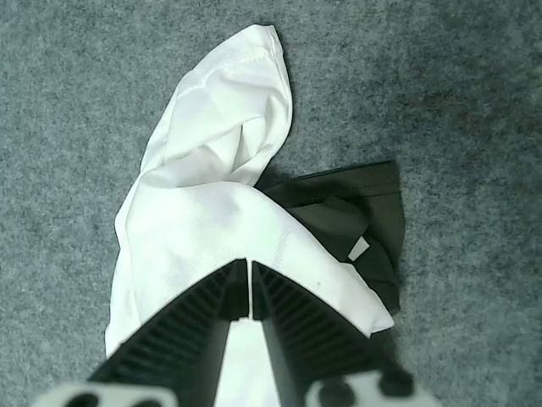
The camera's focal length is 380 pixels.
sensor-to-black shirt near (x=364, y=203) distance: 225 millimeters.
depth at the white shirt near (x=211, y=177): 226 millimeters.
depth reading for the spot at pixel (x=243, y=81): 224 millimeters.
